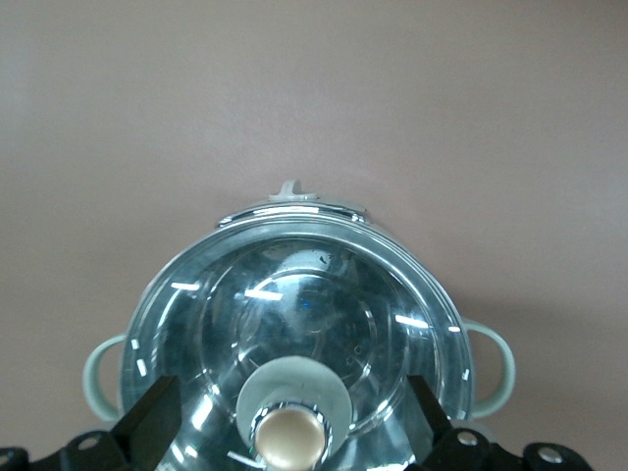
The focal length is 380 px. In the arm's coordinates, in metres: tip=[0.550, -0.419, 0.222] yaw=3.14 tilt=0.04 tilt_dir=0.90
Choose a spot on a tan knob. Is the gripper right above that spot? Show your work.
Tan knob: pixel (288, 436)
Going straight down, the gripper lands at: (309, 290)
Gap right in the picture ≈ -0.006 m
Gap up in the picture ≈ -0.046 m
Picture right, in the arm's axes = (cos(yaw), sin(yaw)) = (cos(3.14), sin(3.14)) = (-1.000, 0.002)
Picture up, in the arm's axes = (-sin(yaw), cos(yaw)) = (-0.002, -1.000)
Move = gap right · picture right + gap up · picture up = -0.006 · (-1.000, 0.002) + (-0.046) · (-0.002, -1.000) = (0.006, 0.046) m
Goal = tip + move = (0.550, -0.419) + (0.006, 0.046) = (0.556, -0.373) m
Length of the move = √(0.006² + 0.046²) = 0.046 m
Lined up (within 0.02 m)? 0.046 ≥ 0.02, so no
